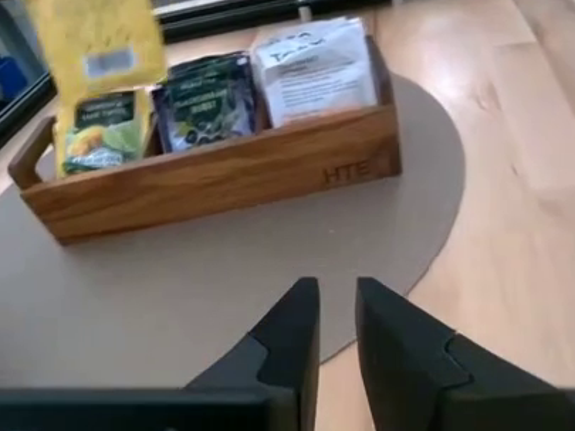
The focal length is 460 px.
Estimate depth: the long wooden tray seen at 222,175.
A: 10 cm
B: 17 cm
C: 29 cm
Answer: C
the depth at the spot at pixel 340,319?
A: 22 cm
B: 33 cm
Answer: A
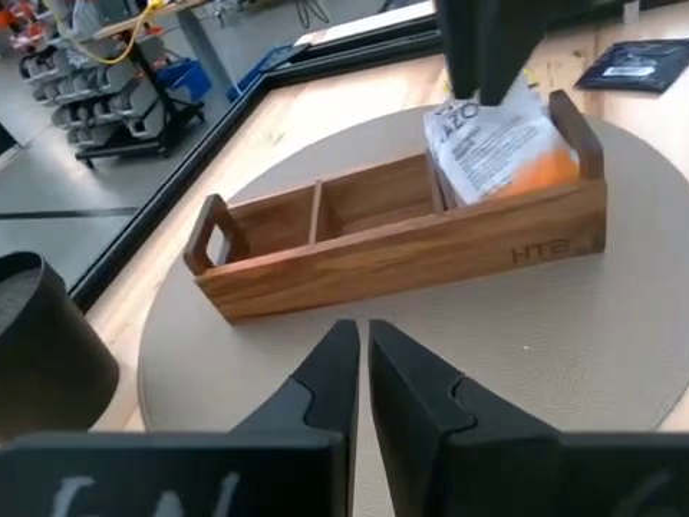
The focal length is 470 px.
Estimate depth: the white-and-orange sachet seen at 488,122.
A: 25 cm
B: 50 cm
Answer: A
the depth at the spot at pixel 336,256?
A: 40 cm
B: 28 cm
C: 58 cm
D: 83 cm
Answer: B
